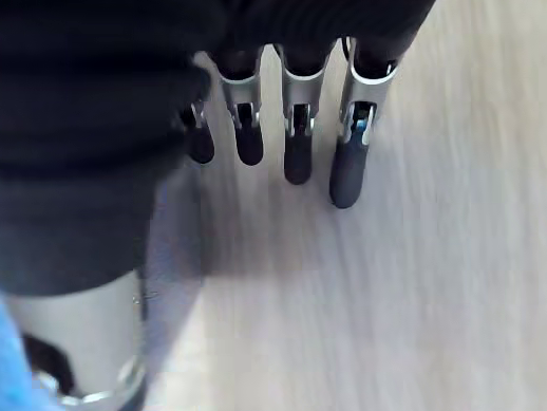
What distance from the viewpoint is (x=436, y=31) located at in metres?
0.111

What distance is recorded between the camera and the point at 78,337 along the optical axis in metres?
0.071

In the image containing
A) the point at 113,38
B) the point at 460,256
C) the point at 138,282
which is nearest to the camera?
the point at 113,38

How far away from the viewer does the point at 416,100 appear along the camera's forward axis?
0.116 m

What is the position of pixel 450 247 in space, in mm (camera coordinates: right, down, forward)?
(56, 14, 104)

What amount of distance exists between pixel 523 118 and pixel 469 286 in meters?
0.050

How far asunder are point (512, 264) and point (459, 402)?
1.85 inches

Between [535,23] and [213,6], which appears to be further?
[535,23]

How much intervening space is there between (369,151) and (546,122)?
0.051 meters

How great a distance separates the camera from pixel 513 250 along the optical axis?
92mm

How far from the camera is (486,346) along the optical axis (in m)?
0.096

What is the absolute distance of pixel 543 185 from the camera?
0.091m

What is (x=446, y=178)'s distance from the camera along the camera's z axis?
106 mm

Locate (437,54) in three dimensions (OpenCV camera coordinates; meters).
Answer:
(0.053, -0.048, 0.111)

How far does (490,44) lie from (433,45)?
0.018 m

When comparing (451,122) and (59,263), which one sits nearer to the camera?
(59,263)

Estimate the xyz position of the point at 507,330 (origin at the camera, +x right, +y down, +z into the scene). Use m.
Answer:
(0.067, 0.036, 0.092)

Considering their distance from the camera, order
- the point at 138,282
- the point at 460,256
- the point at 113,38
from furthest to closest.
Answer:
the point at 460,256, the point at 138,282, the point at 113,38

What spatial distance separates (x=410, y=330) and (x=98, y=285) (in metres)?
0.101

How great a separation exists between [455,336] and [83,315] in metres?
0.108

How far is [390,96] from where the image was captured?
12.3 cm

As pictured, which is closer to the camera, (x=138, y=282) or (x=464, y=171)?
(x=138, y=282)

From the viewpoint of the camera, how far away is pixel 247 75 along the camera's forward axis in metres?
0.109
